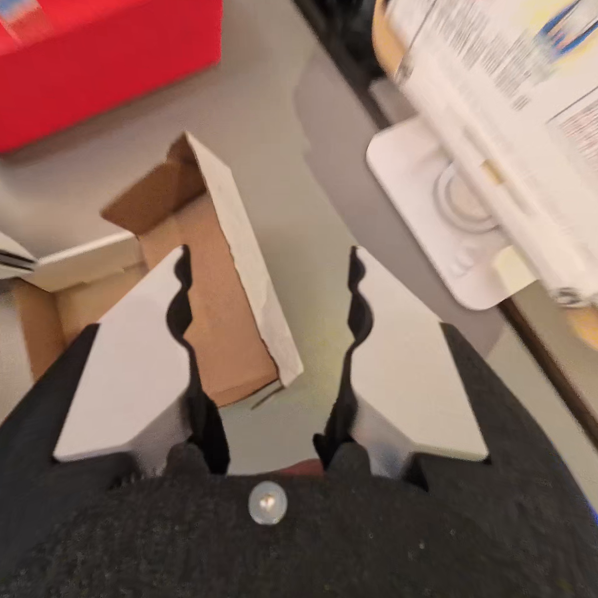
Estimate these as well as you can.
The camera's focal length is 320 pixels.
Q: Next, the distance between the spot at column 575, row 361 and the spot at column 558, row 249.
[A] 49.5 cm [B] 32.1 cm [C] 20.8 cm
A: C
Q: what depth is the spot at column 165, row 223 at
[A] 24.1 cm [B] 17.1 cm
A: A
Q: Depth reading at the spot at column 575, row 361?
[A] 36.8 cm [B] 131.8 cm [C] 19.4 cm [D] 69.6 cm
A: A
Q: How far off is the spot at column 433, row 18 from whoever took this picture?
[A] 22.2 cm [B] 12.8 cm [C] 38.5 cm
A: A
Q: What's the camera depth reading for the spot at column 558, row 249?
[A] 8.8 cm [B] 5.5 cm [C] 14.1 cm [D] 22.5 cm
A: D
Q: Which of the spot at column 585, row 263 and the spot at column 345, row 60 is the camera farther from?
[A] the spot at column 345, row 60 [B] the spot at column 585, row 263
A: A
Q: Guess how far the spot at column 17, row 165 is from the lens.
[A] 47.6 cm [B] 30.4 cm [C] 19.4 cm
A: B
